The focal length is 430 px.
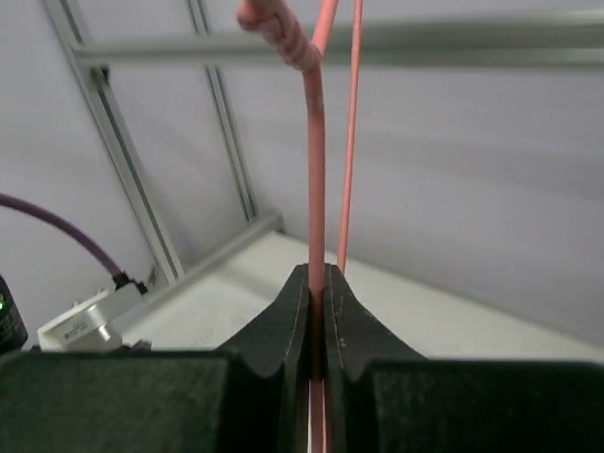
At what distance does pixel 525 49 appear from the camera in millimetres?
265

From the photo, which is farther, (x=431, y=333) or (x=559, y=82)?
(x=431, y=333)

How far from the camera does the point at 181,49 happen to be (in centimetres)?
49.2

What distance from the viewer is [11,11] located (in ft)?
2.123

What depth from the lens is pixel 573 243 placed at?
0.615m

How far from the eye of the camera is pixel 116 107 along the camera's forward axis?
0.726 metres

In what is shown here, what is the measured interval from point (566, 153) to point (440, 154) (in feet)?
0.611

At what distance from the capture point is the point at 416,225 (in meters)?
0.800

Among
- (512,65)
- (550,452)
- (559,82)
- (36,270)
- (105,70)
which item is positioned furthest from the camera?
(36,270)

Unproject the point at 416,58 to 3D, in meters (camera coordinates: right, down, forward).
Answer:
(0.083, -0.122, 0.309)

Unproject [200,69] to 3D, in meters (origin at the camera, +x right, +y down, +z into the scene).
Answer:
(-0.216, -0.334, 0.924)

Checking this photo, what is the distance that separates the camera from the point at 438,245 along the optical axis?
787 millimetres

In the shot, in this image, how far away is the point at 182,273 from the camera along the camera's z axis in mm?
914

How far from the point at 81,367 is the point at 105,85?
76.5 centimetres

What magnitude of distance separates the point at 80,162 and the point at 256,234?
1.351 feet

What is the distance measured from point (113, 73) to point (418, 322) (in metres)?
0.702

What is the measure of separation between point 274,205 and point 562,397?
1050mm

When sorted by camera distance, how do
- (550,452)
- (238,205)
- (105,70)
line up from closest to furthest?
(550,452) → (105,70) → (238,205)

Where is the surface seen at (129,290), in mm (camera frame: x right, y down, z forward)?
(-113, 42, 288)

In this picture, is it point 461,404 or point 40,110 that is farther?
point 40,110

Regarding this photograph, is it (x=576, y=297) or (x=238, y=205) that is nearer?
(x=576, y=297)

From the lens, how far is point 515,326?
696mm

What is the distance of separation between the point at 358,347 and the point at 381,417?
1.93 inches
